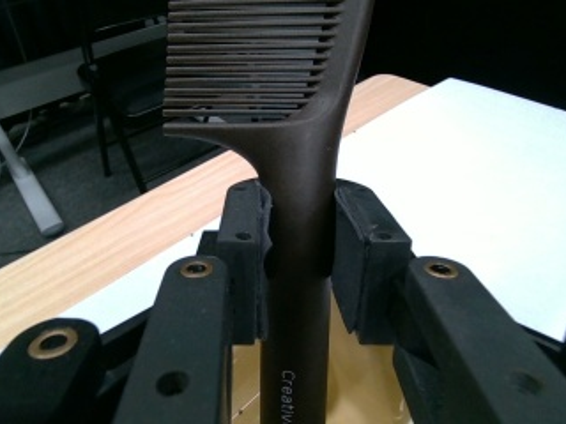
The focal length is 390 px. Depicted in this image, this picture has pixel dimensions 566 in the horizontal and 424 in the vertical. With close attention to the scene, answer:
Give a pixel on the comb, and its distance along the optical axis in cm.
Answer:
(294, 177), 9.7 cm

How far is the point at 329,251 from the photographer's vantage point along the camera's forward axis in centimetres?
10.4

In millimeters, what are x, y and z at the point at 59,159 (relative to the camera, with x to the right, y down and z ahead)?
(-915, -213, 1534)

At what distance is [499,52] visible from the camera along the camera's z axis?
1.03 meters

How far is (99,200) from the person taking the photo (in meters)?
1.34

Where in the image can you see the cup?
[356,371]

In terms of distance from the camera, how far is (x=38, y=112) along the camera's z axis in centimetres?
165.2

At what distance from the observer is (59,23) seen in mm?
1433

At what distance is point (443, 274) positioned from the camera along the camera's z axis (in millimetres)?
74

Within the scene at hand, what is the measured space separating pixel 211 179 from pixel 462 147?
246mm

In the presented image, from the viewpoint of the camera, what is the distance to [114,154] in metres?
1.54

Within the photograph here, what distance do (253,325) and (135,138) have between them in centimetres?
165.5

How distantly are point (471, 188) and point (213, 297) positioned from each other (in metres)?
0.32

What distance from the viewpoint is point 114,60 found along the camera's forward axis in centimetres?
113.9

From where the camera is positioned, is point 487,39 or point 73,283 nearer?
point 73,283

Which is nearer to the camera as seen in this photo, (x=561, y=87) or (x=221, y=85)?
(x=221, y=85)

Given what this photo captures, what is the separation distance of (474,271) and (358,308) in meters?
0.22

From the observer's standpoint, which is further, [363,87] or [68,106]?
[68,106]

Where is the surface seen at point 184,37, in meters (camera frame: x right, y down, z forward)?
(-0.025, -0.044, 0.096)
